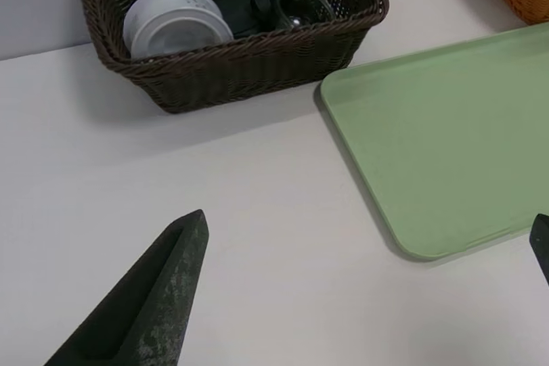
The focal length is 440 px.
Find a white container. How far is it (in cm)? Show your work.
Location: (172, 24)
Opposite edges: (123, 28), (221, 13)
Span in the image = sqrt((221 - 123)^2 + (28 - 13)^2) = 99 px
Physical span: about 9.7 cm
Distance = focal length * physical span / span in the image = 440 * 9.7 / 99 = 43.1 cm
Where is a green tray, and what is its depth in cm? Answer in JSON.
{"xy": [500, 126], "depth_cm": 50.4}
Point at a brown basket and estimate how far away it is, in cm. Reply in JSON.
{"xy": [265, 62], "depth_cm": 45.9}
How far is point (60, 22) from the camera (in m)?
0.524
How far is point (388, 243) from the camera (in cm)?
42.7
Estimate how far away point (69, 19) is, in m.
0.524
